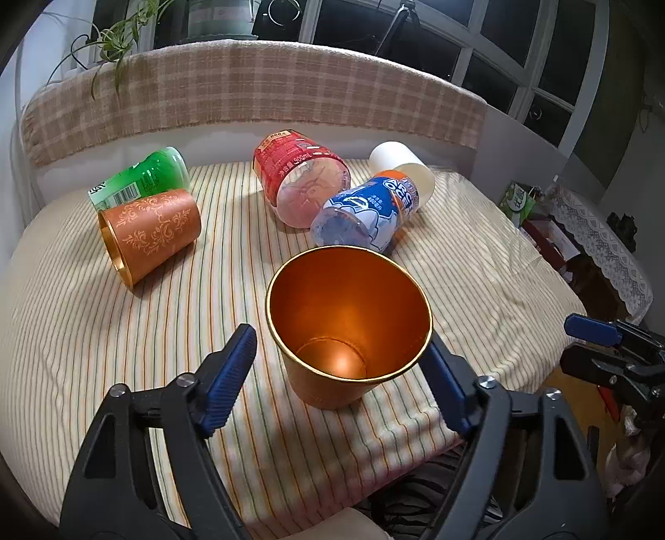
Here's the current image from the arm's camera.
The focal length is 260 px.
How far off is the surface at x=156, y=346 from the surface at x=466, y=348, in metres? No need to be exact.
about 0.25 m
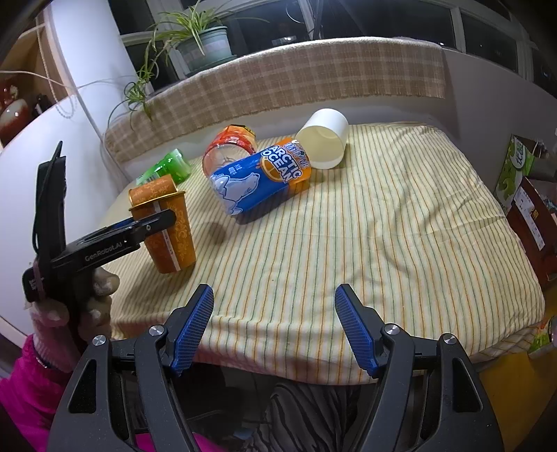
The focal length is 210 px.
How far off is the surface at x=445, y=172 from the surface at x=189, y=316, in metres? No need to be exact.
about 0.35 m
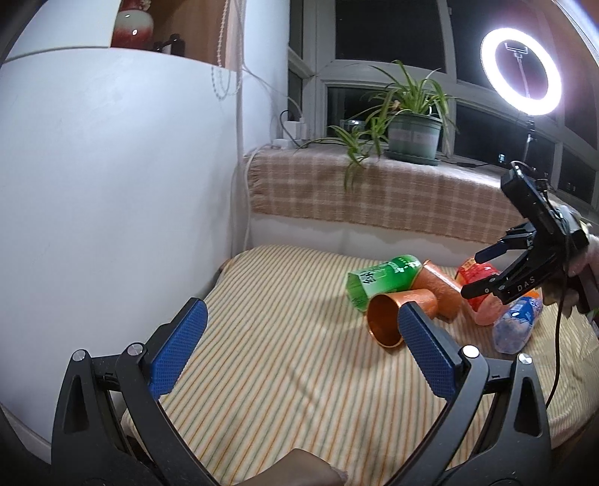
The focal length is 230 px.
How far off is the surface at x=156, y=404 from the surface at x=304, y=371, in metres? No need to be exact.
about 0.23 m
